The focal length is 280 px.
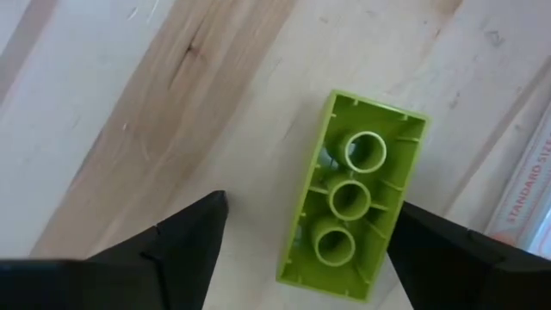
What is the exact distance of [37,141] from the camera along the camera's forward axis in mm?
107

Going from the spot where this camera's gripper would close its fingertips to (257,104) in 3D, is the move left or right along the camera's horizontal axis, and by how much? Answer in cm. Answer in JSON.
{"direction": "left", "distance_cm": 1.8}

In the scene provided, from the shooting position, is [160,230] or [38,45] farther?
[38,45]

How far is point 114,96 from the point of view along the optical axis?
10.6cm

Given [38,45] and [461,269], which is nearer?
[461,269]

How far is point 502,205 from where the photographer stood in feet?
0.369

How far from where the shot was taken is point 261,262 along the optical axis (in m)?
0.114

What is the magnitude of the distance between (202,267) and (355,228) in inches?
2.08

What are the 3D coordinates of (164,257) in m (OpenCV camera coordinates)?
(-0.025, 0.022, 0.061)

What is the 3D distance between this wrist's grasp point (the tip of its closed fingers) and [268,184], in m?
0.016

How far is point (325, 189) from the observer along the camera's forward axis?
0.305 feet

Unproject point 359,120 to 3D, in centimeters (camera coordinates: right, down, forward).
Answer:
(2.7, -1.2, 9.4)

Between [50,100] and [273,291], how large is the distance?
4.49 inches

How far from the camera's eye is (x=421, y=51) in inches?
4.16

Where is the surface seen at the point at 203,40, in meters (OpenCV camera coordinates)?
(-0.027, -0.042, 0.104)

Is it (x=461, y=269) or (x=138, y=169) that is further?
(x=138, y=169)

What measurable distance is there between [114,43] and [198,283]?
8.9 centimetres

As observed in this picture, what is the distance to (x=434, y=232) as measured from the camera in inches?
2.93

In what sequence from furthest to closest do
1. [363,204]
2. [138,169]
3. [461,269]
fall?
[138,169]
[363,204]
[461,269]

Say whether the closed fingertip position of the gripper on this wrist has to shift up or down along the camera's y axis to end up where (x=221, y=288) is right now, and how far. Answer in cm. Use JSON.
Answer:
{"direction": "down", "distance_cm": 3.5}

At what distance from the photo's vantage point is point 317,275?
0.093 m

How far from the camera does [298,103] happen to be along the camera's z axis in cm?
10.7

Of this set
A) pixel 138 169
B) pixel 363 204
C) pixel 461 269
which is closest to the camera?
pixel 461 269

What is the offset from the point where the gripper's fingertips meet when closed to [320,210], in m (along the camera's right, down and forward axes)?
(0.005, 0.001, -0.008)

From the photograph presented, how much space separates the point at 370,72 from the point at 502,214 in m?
0.077
